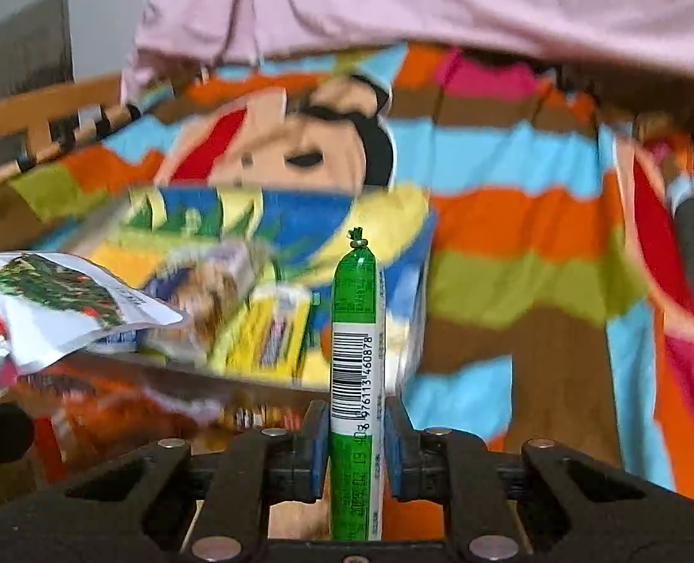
- I need to know: is the green sausage stick at pixel 358,318 nearer the camera than the yellow packet at pixel 269,331 is? (yes/no)
= Yes
- what is distance of the orange snack packet at pixel 117,400 to the camera
In cm, please. Leave out the unit.
= 28.5
- Let me know the depth of the wrapped bar at pixel 212,286. In cm, please. Leave out the unit.
= 35.0
- Estimate how far from the lens the striped cartoon blanket at pixel 529,223 is. In cm, please. Leave out the unit.
= 41.2
- If I drew a straight line from the tray at pixel 418,299 to the wrapped bar at pixel 212,286, how long would it be (cm)? Leave out the unit.
= 15.3
- Depth of the tray at pixel 418,299 from the viewer (cm)? Leave out the unit.
= 33.6
- How long would a straight line from the yellow packet at pixel 269,331 to the orange snack packet at pixel 117,400 be (cm)? Leave out the unit.
= 11.9
